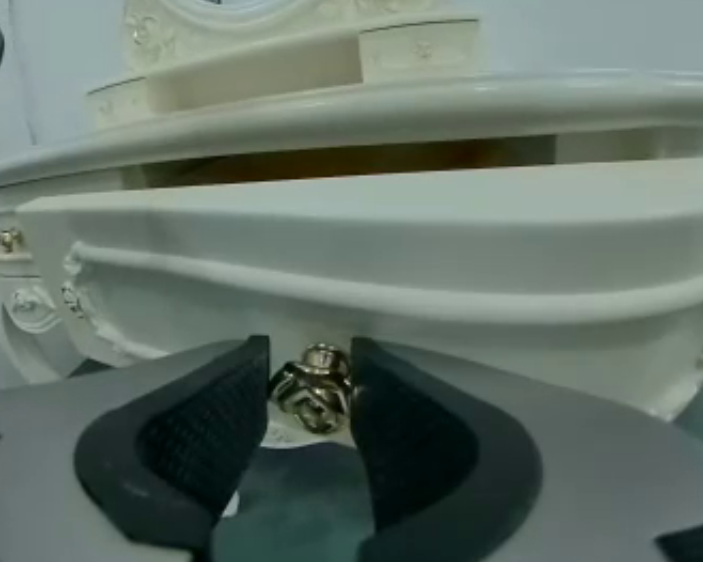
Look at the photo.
How far into the scene is the brass knob at (310, 379), counting from the camera? Around 0.114 metres.
How far is the brass knob at (310, 379) from pixel (101, 101)? Roughly 0.641 metres in a straight line.
Along the viewing direction, how far away is pixel (441, 92)? I'd estimate 0.128 metres.
What's the depth to pixel (101, 101)? Around 0.423 metres.
Camera-wise, pixel (492, 394) or pixel (577, 39), which is closer? The nearer one is pixel (492, 394).
Which lies at a shorter distance from the camera: pixel (35, 9) or pixel (302, 372)? pixel (302, 372)
